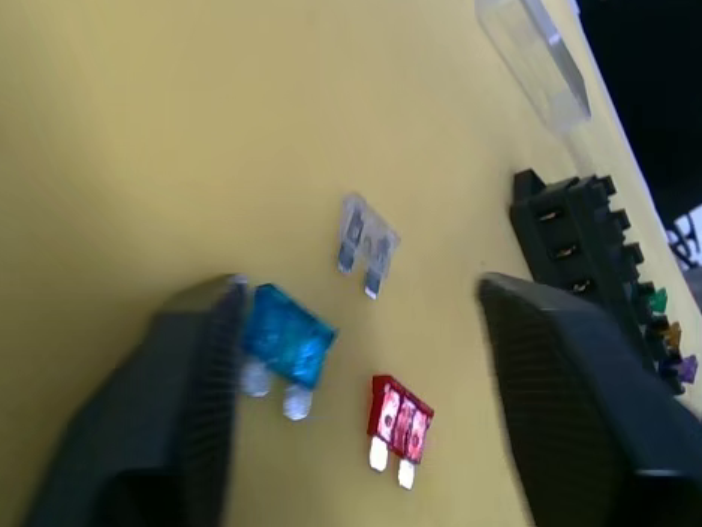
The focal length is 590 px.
Question: From where this photo was taken, how far away is the surface at (44,2) (millimeters)? Leave out the unit.
Answer: 87

Question: Ranking the surface at (542,33) and the surface at (238,280) by distance from the camera, which comes out farther?
Answer: surface at (542,33)

Question: Give me the depth of the surface at (259,318). In millimeters, please. Leave out the unit.
Answer: 104

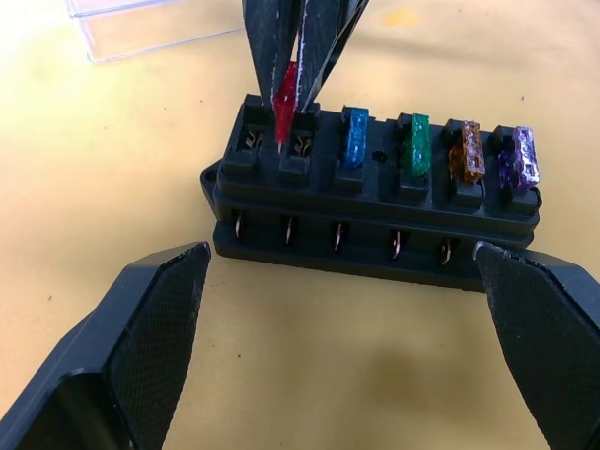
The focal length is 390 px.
Question: From where this photo was taken, how far away is the surface at (347,205) (millimeters)? Leave out the unit.
Answer: 111

Question: Ranking the surface at (514,372) and the surface at (481,214) by distance from the camera, which comes out farther?
Answer: surface at (481,214)

Question: Give me the depth of the surface at (333,426). In millimeters, please. Leave out the unit.
Answer: 102

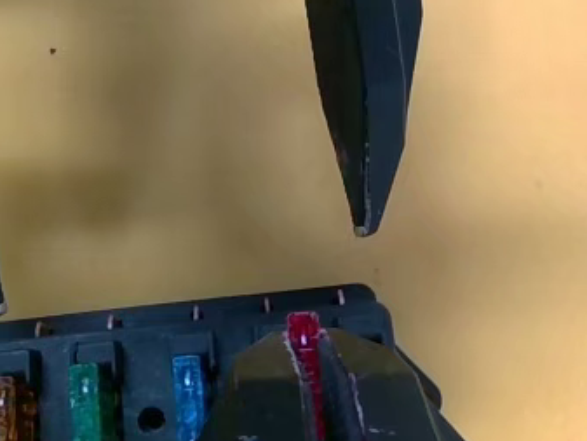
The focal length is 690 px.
Question: From where this photo was taken, how far away is the surface at (100,142) (millimeters)? Leave out the unit.
Answer: 172

Question: Ranking the surface at (434,419) and the surface at (187,101) by distance from the camera, which comes out farther?
Answer: surface at (187,101)

Question: Give me the depth of the surface at (47,166). In millimeters, please. Leave out the unit.
Answer: 169

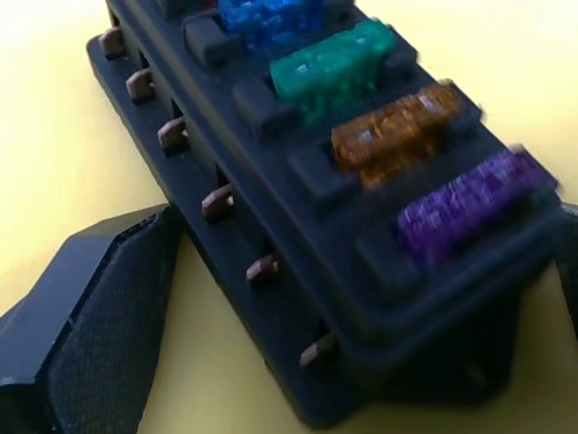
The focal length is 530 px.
Question: From where this photo was taken, how far away is the surface at (227,182) (millimeters)? Leave out the unit.
Answer: 94

Question: Give me the depth of the surface at (474,220). In millimeters, please. Leave out the unit.
Answer: 70

